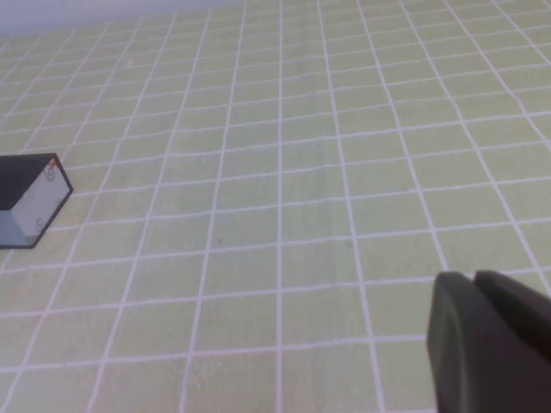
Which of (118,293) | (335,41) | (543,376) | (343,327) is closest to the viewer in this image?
(543,376)

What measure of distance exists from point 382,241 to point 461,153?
110 mm

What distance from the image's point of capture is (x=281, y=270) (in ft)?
1.06

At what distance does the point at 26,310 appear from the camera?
32.9cm

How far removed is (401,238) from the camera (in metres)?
0.33

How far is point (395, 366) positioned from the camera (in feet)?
0.86

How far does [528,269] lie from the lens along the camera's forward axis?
0.30 meters

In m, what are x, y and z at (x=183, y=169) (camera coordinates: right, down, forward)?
(-0.073, -0.040, 0.425)

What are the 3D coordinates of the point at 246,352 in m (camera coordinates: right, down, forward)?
(-0.015, 0.072, 0.281)

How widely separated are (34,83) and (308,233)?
0.43m

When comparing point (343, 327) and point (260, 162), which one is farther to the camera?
point (260, 162)

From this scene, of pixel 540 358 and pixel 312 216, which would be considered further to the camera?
pixel 312 216

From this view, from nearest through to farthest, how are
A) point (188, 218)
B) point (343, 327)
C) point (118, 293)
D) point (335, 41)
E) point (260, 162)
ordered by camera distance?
1. point (343, 327)
2. point (118, 293)
3. point (188, 218)
4. point (260, 162)
5. point (335, 41)

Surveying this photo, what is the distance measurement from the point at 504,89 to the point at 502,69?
39 mm

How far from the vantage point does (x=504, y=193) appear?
34.9 cm

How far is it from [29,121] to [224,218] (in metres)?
0.28

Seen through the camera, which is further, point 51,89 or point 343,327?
point 51,89

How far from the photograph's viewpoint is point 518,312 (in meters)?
0.10

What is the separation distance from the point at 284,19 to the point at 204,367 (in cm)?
49.4

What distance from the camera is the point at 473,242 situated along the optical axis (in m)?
0.32

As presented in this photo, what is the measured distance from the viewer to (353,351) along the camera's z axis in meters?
0.27

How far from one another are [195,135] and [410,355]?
27.9cm

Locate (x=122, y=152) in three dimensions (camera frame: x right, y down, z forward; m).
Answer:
(-0.132, -0.057, 0.459)
